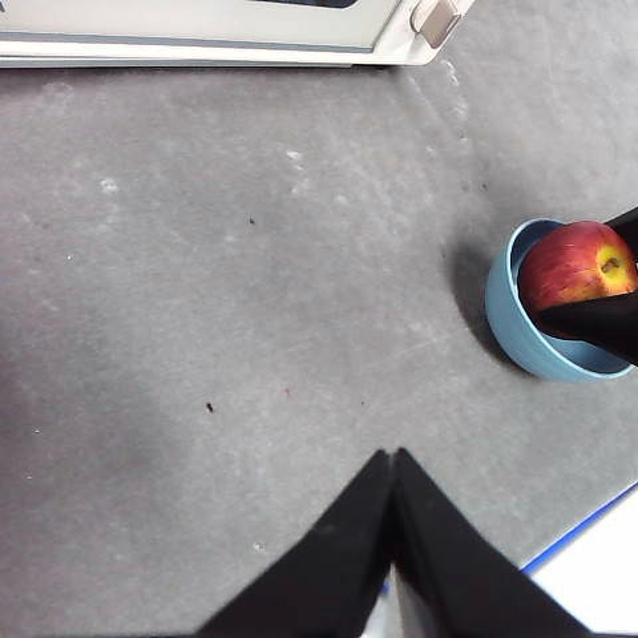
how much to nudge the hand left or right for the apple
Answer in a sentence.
The side-to-side move that centers the gripper on the apple is 12 centimetres to the right.
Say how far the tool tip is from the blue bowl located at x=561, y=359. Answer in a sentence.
The distance separating the blue bowl from the fingertips is 27 centimetres.
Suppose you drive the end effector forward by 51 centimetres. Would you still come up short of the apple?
no
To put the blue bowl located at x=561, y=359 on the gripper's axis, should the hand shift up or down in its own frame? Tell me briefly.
Shift down.
